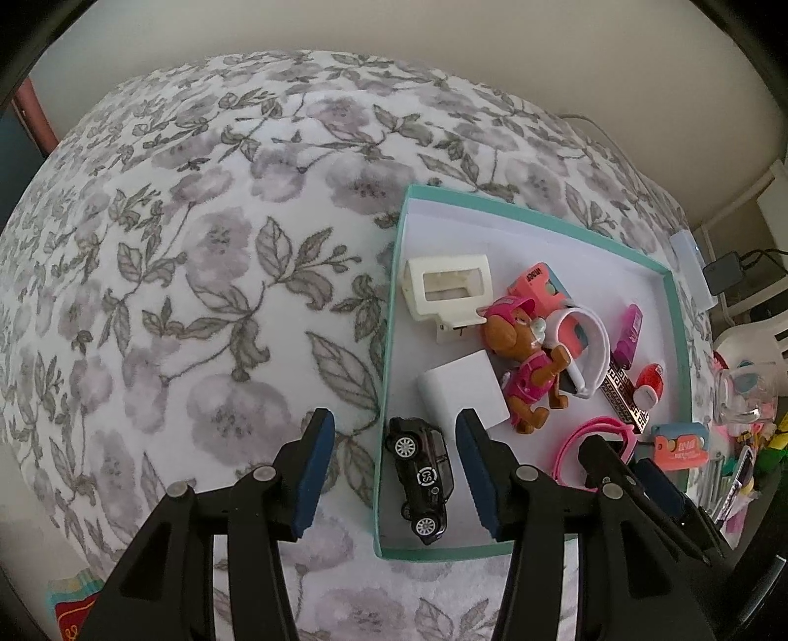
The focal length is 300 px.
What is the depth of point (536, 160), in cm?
25.8
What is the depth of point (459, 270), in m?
0.17
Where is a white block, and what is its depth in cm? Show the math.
Pixel: (449, 388)
Edges: (428, 411), (498, 383)
Apparent span = √((498 - 428)² + (411 - 383)²) = 75 px
Real span ≈ 4.2 cm
Depth = focal length × real span / apparent span = 300 × 4.2 / 75 = 16.8 cm
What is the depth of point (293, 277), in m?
0.19
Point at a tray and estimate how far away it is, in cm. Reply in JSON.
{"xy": [600, 272], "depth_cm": 22.5}
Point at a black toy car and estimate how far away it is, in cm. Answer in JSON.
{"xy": [417, 444], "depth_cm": 14.1}
